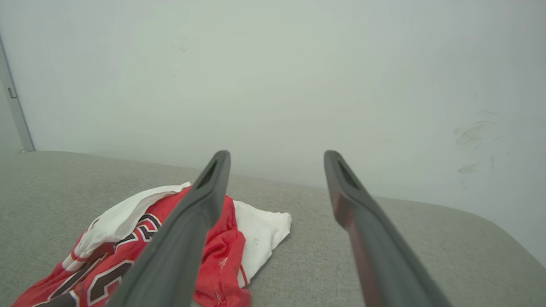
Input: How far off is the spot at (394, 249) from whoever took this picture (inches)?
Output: 2.5 in
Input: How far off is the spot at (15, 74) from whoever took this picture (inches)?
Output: 28.7 in
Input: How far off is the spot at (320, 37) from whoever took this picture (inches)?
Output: 20.9 in
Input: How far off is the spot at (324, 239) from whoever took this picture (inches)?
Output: 13.0 in
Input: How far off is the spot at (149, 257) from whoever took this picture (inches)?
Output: 2.5 in
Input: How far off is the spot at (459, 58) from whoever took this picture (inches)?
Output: 19.6 in
